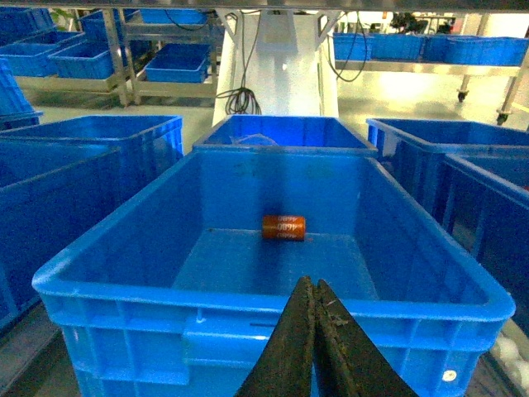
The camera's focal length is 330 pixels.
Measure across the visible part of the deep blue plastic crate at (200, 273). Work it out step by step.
Real size ≈ 32.4 cm
Edges: (36, 273), (487, 273)
Size in pixels = 487 − 36 = 451 px
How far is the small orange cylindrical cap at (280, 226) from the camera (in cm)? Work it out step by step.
Real size ≈ 7.8 cm
Edges: (262, 226), (305, 228)
Size in pixels = √((305 − 262)² + (228 − 226)²) = 43 px
Distance from the camera = focal length × real size ÷ size in pixels = 330 × 7.8 ÷ 43 = 59.9 cm
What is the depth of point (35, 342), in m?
0.356
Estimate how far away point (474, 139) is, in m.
0.996
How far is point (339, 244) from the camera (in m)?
0.609
